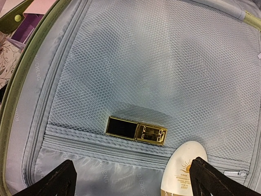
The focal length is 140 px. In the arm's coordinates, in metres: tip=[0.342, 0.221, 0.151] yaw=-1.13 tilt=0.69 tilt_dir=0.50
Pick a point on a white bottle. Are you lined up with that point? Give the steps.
White bottle: pixel (181, 167)
Going straight down, the gripper lands at: (136, 152)
Error right in the picture ≈ 0.059 m
Error up in the picture ≈ -0.022 m
Picture right, in the arm's axes = (cos(yaw), sin(yaw)) = (cos(-1.13), sin(-1.13)) = (0.427, -0.904)
Picture up, in the arm's axes = (-sin(yaw), cos(yaw)) = (0.904, 0.427)
Move = error right × picture right + error up × picture up = 0.059 × (0.427, -0.904) + (-0.022) × (0.904, 0.427) = (0.005, -0.063) m
Goal = tip + move = (0.342, 0.221) + (0.005, -0.063) = (0.347, 0.158) m
Distance to move = √(0.005² + (-0.063)²) = 0.063 m
Lined up (within 0.02 m)? 0.063 ≥ 0.02, so no
